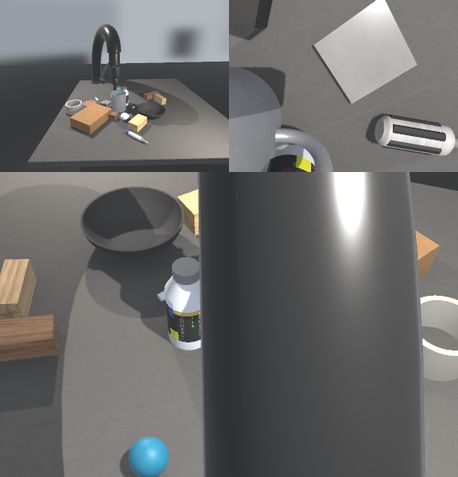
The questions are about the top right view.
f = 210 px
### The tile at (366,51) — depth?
15.0 centimetres

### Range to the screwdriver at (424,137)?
15.3 centimetres

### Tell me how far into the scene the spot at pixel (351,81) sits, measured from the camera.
15.4 centimetres

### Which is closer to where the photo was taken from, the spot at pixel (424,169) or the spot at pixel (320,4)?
the spot at pixel (320,4)

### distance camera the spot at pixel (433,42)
16.0 centimetres

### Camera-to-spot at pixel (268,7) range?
13.0 centimetres

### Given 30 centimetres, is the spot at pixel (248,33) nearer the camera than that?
yes

